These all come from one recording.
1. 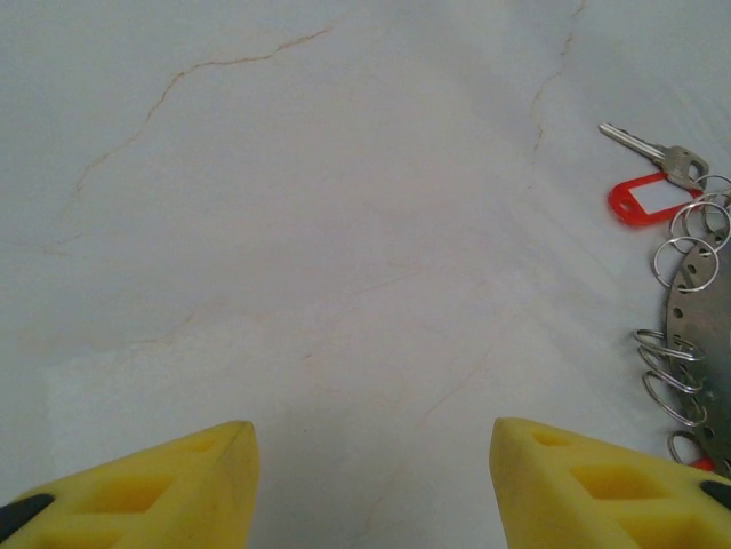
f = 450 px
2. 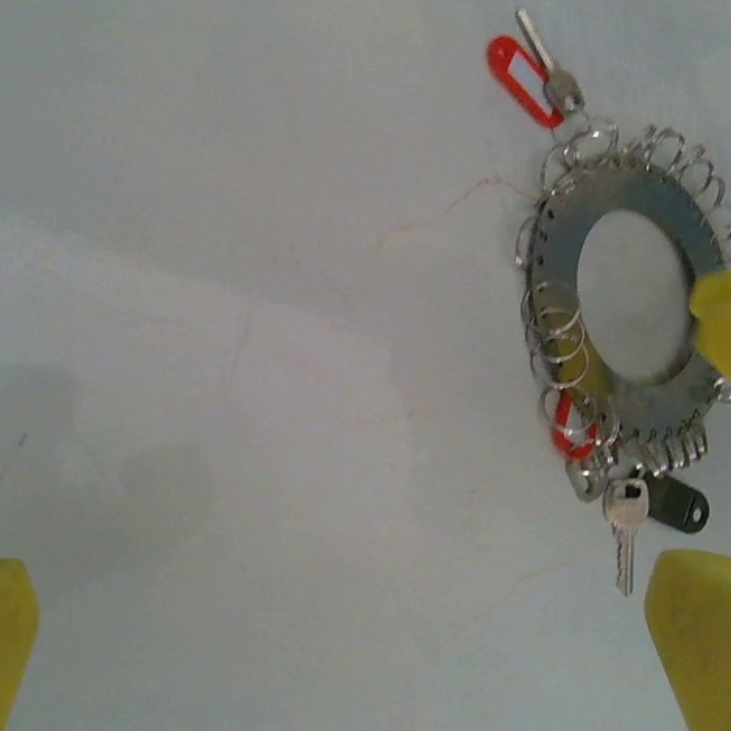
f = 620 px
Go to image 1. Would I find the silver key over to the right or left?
Right

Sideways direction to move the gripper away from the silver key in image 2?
Left

